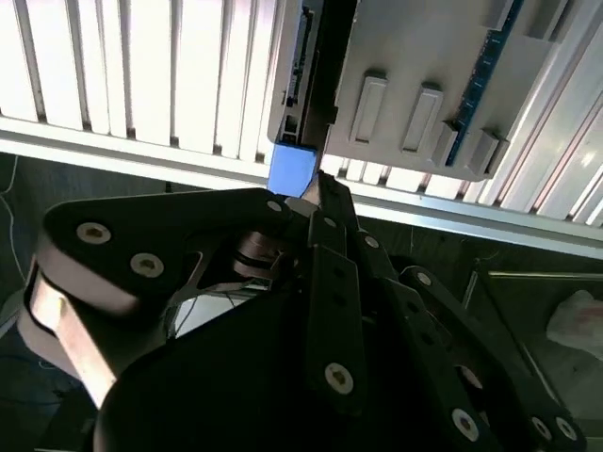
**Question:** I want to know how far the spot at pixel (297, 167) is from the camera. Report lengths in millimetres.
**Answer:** approx. 181 millimetres

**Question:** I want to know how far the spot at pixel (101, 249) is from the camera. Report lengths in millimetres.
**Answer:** approx. 71 millimetres

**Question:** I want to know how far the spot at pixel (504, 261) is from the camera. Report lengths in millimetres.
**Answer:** approx. 1412 millimetres

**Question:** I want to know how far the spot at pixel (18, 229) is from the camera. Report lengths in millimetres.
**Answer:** approx. 1394 millimetres

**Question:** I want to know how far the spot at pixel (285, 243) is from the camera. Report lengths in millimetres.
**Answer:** approx. 112 millimetres

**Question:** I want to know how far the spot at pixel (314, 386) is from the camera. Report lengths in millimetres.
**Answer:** approx. 61 millimetres

